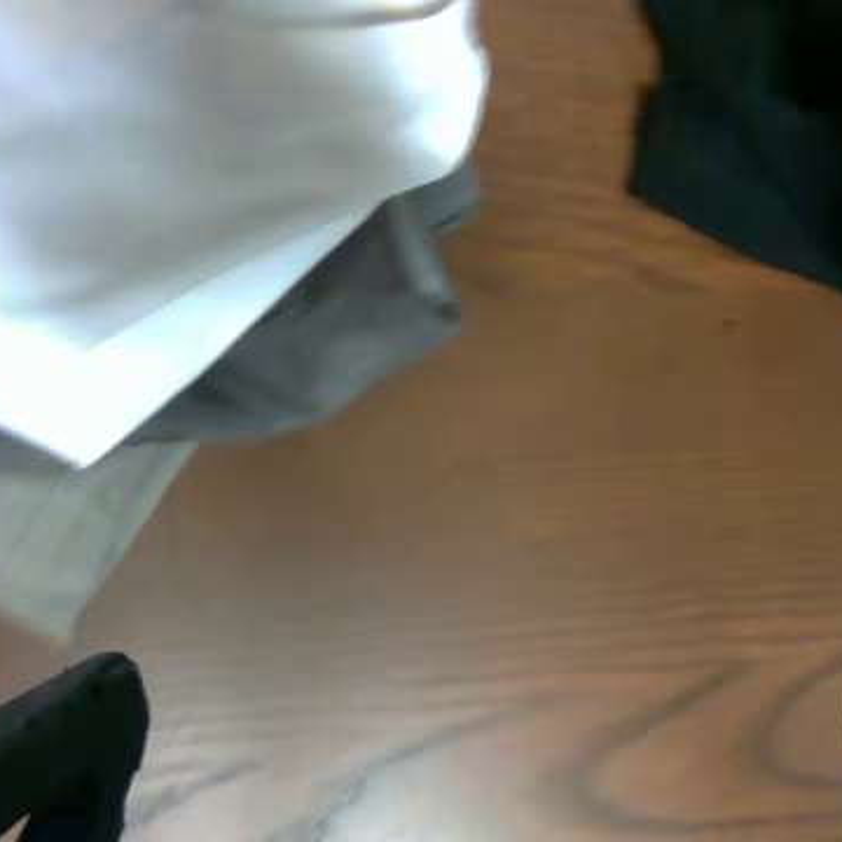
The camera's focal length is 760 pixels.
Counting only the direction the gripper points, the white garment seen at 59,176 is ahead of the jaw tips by 11.8 cm.
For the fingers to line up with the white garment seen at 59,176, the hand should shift 10.7 cm left.
